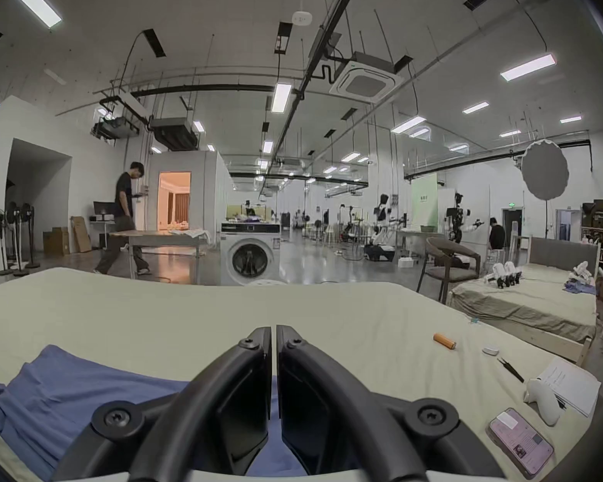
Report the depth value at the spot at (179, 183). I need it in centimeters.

About 637.3 cm.

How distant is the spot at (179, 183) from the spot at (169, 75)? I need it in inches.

It's about 140.3 in.

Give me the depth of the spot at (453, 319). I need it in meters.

0.626 m, roughly.

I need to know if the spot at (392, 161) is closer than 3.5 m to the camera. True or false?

False.

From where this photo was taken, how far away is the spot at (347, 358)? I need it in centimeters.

Estimated at 45.7 cm.

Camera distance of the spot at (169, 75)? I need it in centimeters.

About 426.6 cm.

